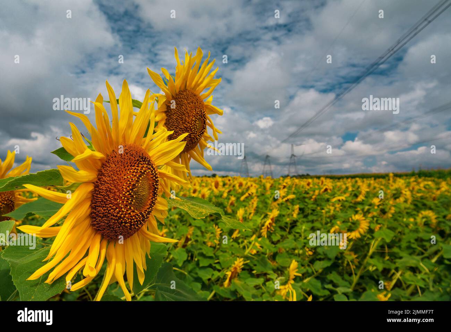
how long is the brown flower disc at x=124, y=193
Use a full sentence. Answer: The real-world length of the brown flower disc at x=124, y=193 comes to approximately 13.2 cm.
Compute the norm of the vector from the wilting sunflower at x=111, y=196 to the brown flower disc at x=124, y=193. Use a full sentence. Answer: The distance separating the wilting sunflower at x=111, y=196 and the brown flower disc at x=124, y=193 is roughly 1.7 cm.
